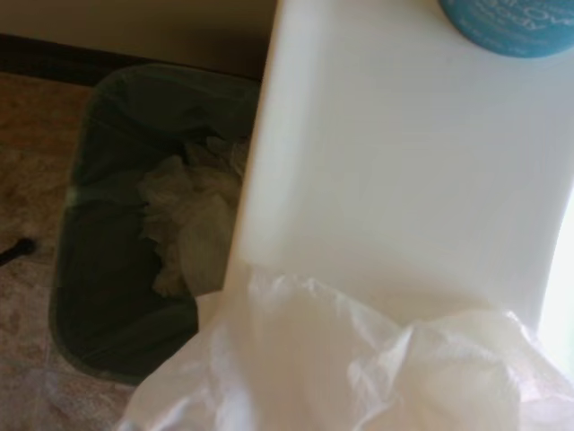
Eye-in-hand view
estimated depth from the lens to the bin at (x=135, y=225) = 80.7 centimeters.
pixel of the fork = Can't see any fork.
